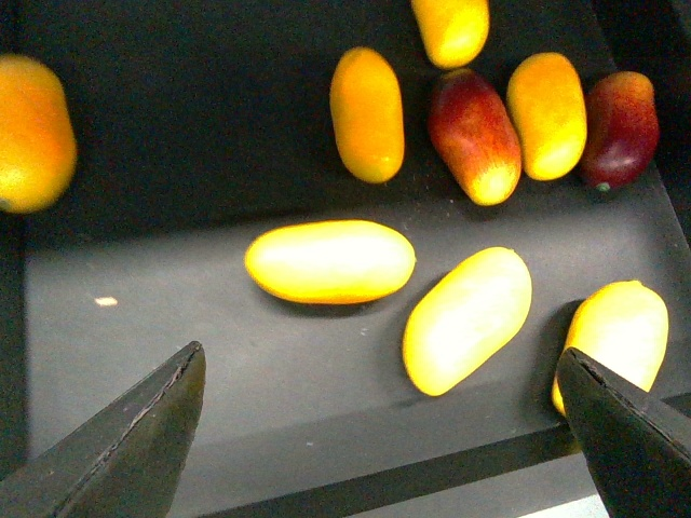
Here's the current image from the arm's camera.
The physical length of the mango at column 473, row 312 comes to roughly 11.2cm.
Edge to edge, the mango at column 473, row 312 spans 6.2cm.
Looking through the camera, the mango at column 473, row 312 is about 28.9cm away.
